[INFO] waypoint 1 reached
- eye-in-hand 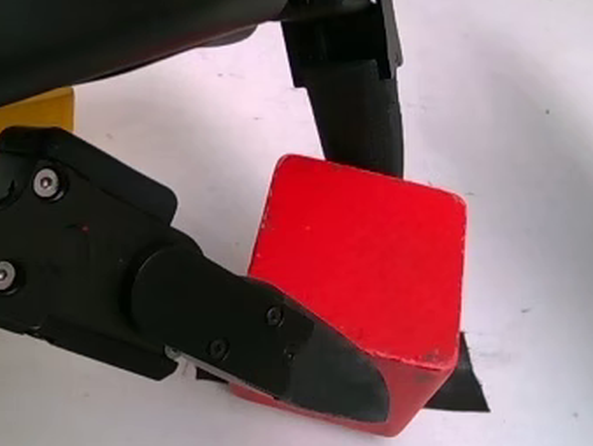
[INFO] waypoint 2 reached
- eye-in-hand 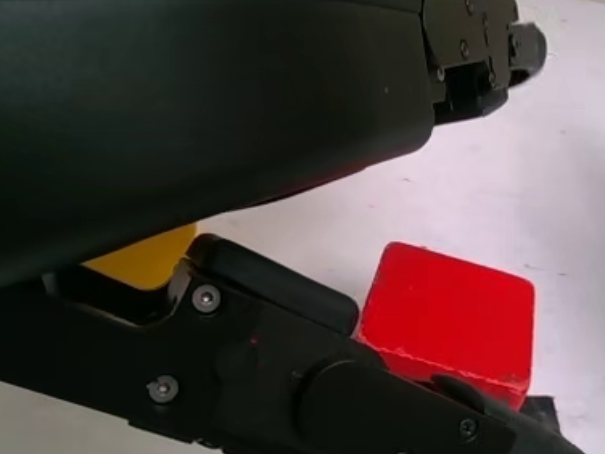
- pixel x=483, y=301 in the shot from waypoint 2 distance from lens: 16.4 cm.
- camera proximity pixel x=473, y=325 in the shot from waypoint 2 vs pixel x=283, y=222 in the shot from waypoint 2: Pixel x=473, y=325 in the shot from waypoint 2.
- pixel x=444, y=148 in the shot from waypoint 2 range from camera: 32.7 cm.
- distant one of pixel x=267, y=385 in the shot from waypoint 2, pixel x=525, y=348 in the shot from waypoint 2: Pixel x=525, y=348 in the shot from waypoint 2.
